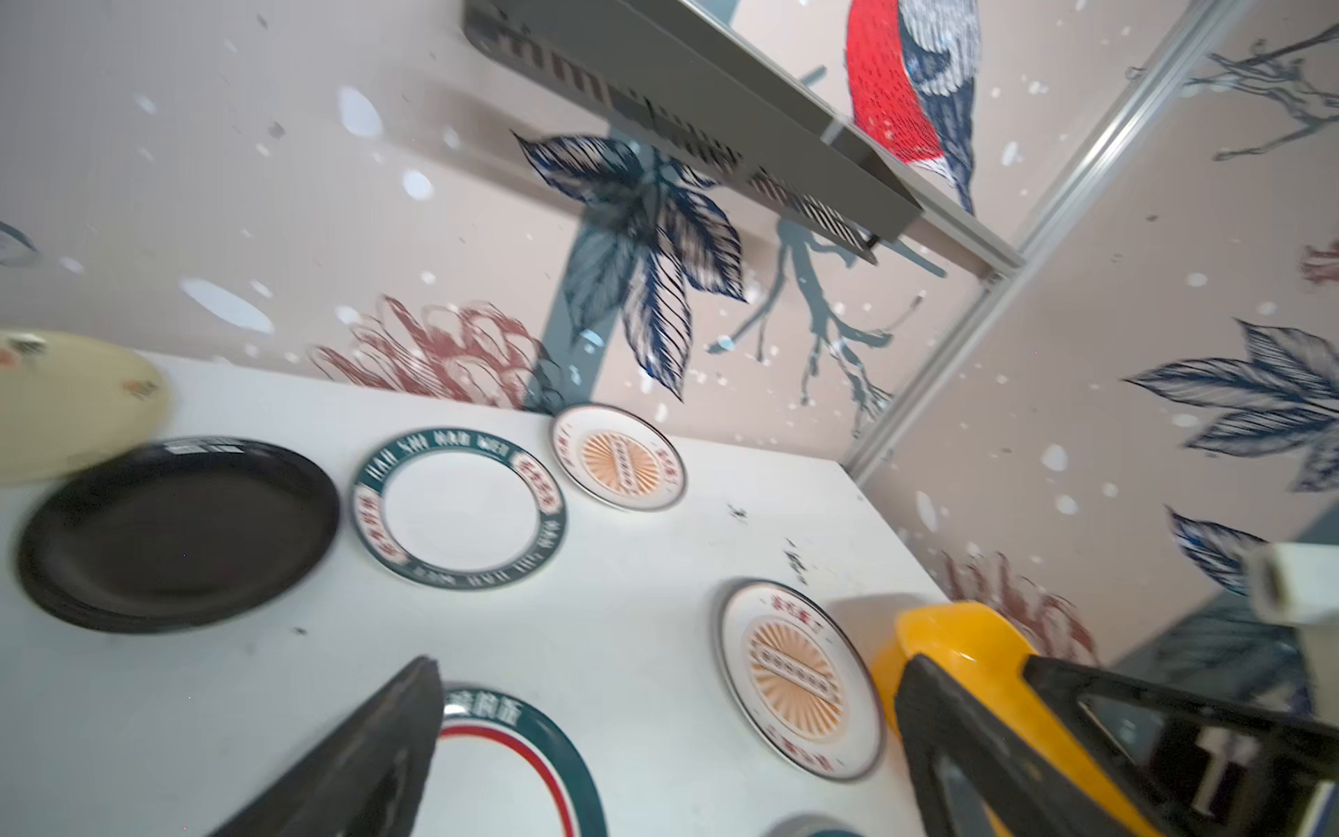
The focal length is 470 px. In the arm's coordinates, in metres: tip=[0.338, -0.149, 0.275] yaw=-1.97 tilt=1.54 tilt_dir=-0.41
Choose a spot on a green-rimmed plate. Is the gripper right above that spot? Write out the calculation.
Green-rimmed plate: at (522, 768)
Where the gripper would land: below the image
Offset right in the image ≈ 0.021 m
Offset up in the image ≈ 0.102 m
Image right, in the arm's axes = (cos(yaw), sin(yaw)) = (cos(-1.97), sin(-1.97)) = (-0.389, -0.921)
Image up, in the arm's axes = (-sin(yaw), cos(yaw)) = (0.921, -0.389)
Move = offset right * image right + offset up * image up = 0.021 * (-0.389, -0.921) + 0.102 * (0.921, -0.389) = (0.086, -0.059) m
Goal = tip + move = (0.338, -0.149) + (0.086, -0.059) = (0.424, -0.208) m
Length of the move = sqrt(0.086^2 + (-0.059)^2) = 0.104 m
Lined up (within 0.02 m)? 0.104 >= 0.02, so no
